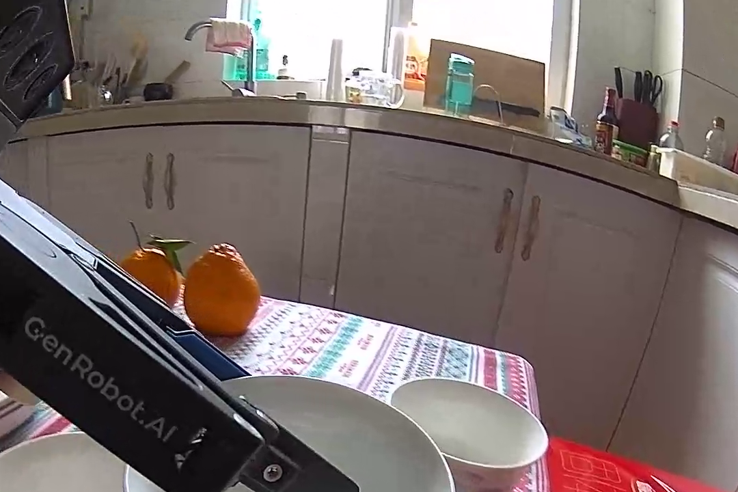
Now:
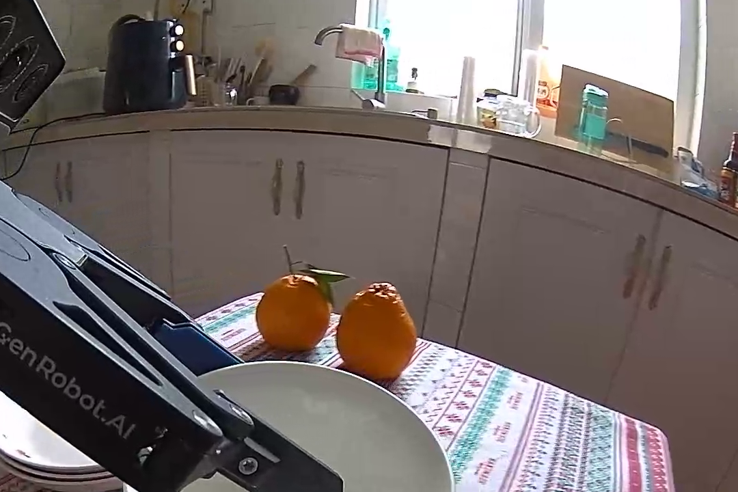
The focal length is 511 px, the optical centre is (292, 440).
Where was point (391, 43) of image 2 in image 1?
[261, 33]
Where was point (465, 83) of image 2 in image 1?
[333, 65]
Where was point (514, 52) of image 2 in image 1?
[384, 31]
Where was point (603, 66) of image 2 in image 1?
[471, 38]
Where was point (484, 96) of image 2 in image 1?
[353, 75]
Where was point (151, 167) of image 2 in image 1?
[30, 174]
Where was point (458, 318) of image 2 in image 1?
[332, 288]
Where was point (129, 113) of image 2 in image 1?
hidden
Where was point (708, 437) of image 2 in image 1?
[599, 378]
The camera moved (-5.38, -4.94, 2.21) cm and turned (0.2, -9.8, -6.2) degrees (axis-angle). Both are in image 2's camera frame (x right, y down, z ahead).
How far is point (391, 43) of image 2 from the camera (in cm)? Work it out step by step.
Match in image 1: (261, 33)
Lens distortion: too large to triangulate
Estimated depth ≈ 125.9 cm
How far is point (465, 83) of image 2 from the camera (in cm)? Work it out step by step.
Match in image 1: (333, 65)
Lens distortion: too large to triangulate
Estimated depth ≈ 113.7 cm
